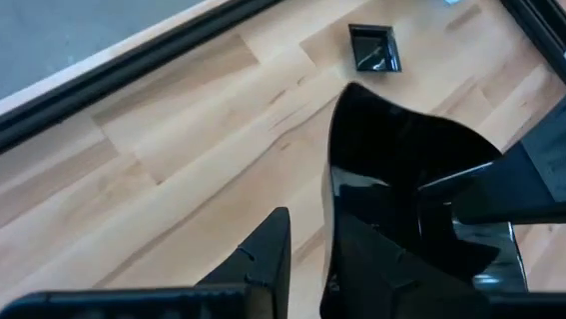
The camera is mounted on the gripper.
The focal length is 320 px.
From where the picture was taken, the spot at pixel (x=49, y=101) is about 28 centimeters away.
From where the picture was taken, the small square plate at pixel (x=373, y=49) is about 39 centimeters away.
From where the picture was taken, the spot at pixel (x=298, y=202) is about 33 centimeters away.
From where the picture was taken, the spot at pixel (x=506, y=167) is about 13 centimeters away.
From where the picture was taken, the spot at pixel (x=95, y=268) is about 27 centimeters away.
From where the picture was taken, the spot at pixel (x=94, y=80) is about 29 centimeters away.
